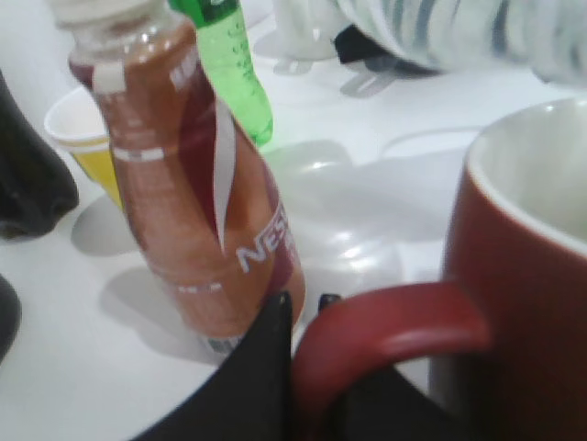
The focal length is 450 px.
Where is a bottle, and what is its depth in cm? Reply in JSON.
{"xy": [204, 211], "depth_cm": 14.5}
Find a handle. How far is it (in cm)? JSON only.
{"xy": [376, 330], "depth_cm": 7.2}
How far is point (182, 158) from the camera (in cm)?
13.6
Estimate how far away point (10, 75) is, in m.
0.35
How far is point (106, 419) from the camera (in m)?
0.19
